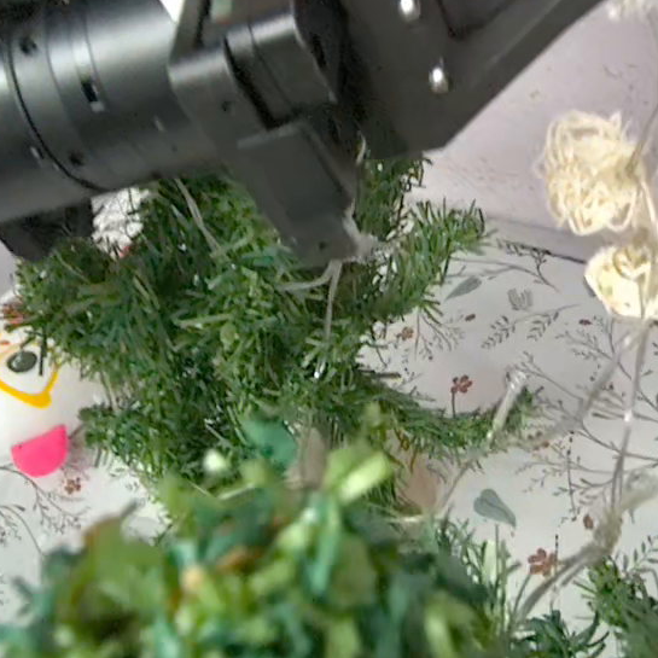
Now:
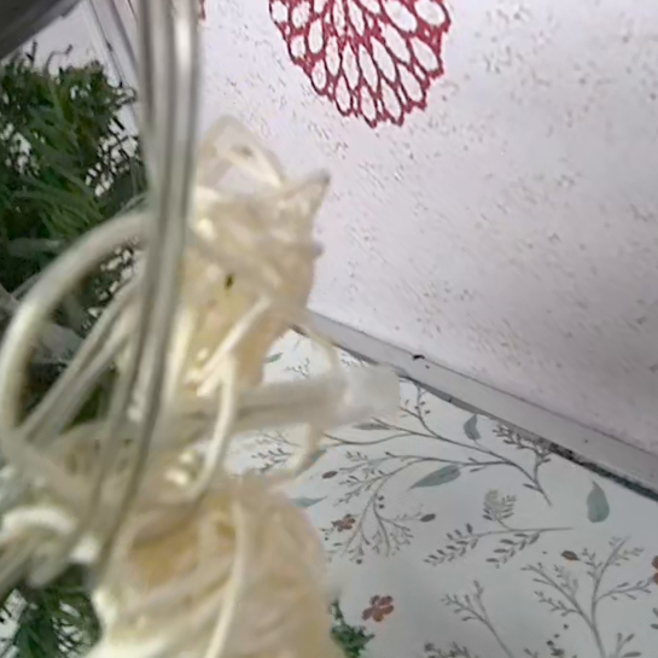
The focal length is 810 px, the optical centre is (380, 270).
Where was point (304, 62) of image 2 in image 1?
out of view
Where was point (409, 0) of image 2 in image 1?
out of view
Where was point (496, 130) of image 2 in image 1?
hidden
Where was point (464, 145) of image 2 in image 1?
hidden
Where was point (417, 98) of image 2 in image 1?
out of view
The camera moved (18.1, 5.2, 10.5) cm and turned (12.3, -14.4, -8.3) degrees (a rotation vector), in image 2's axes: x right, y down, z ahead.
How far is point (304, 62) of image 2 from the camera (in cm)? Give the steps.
Match in image 1: out of view, so can't triangulate
Depth by eye ≈ 62.0 cm
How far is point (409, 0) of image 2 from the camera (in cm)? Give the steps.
Match in image 1: out of view, so can't triangulate
Depth by eye ≈ 50.2 cm
